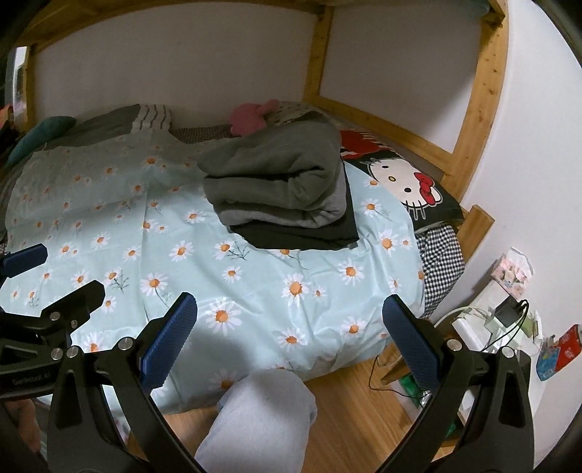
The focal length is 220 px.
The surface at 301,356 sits 38.8 cm from the camera.
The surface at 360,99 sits 98.5 cm from the camera.
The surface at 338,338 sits 42.3 cm from the camera.
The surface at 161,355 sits 7.4 cm from the camera.
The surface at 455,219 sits 60.1 cm from the camera.
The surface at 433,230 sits 60.7 cm from the camera.
